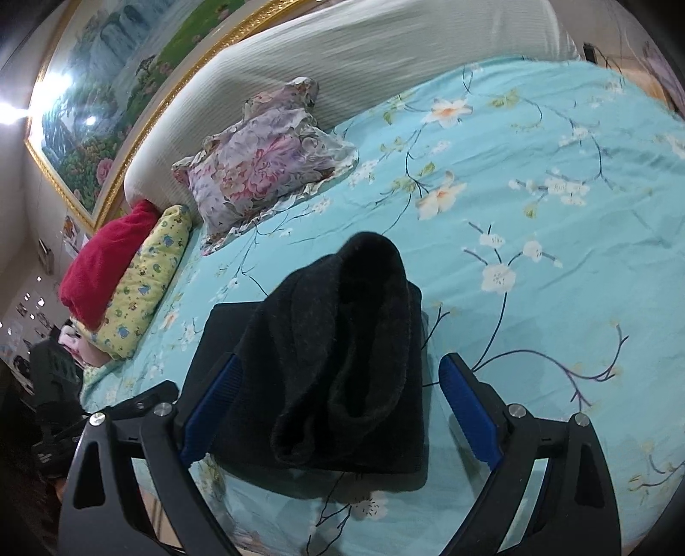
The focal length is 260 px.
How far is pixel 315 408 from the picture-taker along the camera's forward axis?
3.82 inches

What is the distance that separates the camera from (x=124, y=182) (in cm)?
66.1

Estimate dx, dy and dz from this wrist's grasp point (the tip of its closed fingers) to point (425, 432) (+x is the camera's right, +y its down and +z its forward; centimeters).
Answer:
(5.1, 5.6, 0.7)

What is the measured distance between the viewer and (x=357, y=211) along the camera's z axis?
0.355 metres

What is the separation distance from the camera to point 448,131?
34.3cm

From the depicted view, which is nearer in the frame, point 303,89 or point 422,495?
point 422,495

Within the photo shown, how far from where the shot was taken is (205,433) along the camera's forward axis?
7.3cm

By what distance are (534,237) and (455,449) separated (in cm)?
16.3

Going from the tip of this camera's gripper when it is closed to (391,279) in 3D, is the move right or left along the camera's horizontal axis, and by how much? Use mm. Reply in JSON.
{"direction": "right", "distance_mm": 25}

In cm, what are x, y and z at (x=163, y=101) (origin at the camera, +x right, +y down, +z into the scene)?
(-62.4, -63.8, 60.1)

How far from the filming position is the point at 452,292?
185 millimetres

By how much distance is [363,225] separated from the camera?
327 mm

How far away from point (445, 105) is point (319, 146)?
0.262 metres

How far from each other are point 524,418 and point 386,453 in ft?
0.246

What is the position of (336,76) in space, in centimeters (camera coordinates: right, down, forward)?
(-0.8, -44.7, 44.6)

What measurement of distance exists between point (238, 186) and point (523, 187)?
1.723 feet

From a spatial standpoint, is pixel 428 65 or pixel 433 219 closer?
pixel 433 219

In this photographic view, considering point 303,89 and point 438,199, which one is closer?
point 438,199

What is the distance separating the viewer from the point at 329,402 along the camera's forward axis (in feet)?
0.315

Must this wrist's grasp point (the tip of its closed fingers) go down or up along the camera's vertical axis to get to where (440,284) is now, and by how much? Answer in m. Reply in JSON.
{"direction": "up", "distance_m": 0.034}

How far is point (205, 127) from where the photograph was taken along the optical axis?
0.509 m

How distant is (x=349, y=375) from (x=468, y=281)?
124mm

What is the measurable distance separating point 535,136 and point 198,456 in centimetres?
40.9

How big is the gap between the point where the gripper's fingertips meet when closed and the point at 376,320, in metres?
0.024

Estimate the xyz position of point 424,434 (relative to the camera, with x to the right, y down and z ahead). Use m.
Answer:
(0.052, 0.094, 0.135)

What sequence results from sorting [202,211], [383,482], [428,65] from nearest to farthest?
[383,482] → [428,65] → [202,211]

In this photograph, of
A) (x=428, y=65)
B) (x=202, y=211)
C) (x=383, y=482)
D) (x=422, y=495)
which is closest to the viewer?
(x=422, y=495)
